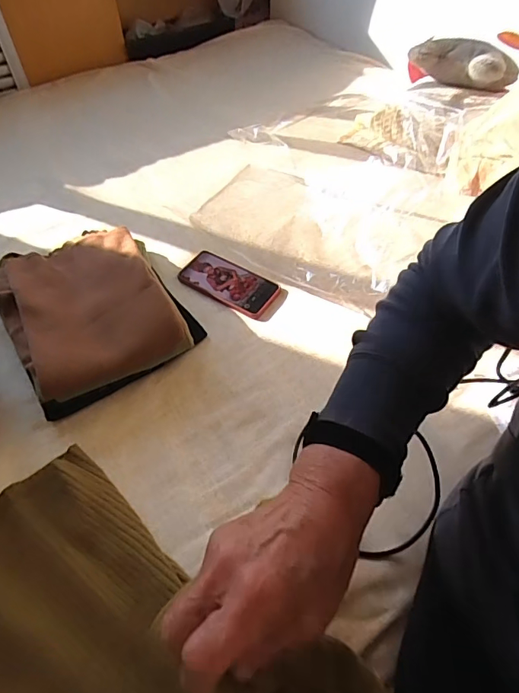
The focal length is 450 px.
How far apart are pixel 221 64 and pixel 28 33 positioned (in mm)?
542

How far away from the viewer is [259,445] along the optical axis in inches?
22.41

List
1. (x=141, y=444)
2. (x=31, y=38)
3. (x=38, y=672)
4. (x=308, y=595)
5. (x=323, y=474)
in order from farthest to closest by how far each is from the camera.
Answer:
(x=31, y=38) > (x=141, y=444) > (x=38, y=672) > (x=323, y=474) > (x=308, y=595)

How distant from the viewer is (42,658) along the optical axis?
1.347ft

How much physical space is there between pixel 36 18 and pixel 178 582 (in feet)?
4.635

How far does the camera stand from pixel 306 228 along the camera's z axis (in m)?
0.802

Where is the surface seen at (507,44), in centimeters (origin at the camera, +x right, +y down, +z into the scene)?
(46.4, -56.8, 85.3)

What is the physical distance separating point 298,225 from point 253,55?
76.1 centimetres

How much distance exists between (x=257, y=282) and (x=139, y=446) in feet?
1.045

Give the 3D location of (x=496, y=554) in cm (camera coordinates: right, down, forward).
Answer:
(16.8, 14.8, 34.1)

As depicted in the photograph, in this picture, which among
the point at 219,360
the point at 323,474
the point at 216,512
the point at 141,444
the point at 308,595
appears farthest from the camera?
the point at 219,360

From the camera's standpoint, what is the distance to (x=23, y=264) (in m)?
0.667

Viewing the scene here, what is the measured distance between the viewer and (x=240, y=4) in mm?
1370

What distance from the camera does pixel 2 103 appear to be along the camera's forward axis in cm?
114.2

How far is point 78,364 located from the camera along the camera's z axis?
563 mm

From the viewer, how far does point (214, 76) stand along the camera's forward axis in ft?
4.067

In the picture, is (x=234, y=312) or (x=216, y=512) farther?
(x=234, y=312)

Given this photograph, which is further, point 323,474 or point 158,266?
point 158,266

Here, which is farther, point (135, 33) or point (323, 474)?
point (135, 33)

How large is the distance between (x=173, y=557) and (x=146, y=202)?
64.5 cm

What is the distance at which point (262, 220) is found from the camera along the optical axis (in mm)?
816

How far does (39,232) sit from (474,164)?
74.4cm

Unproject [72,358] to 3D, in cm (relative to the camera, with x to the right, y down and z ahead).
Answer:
(-24.0, 1.5, 56.1)
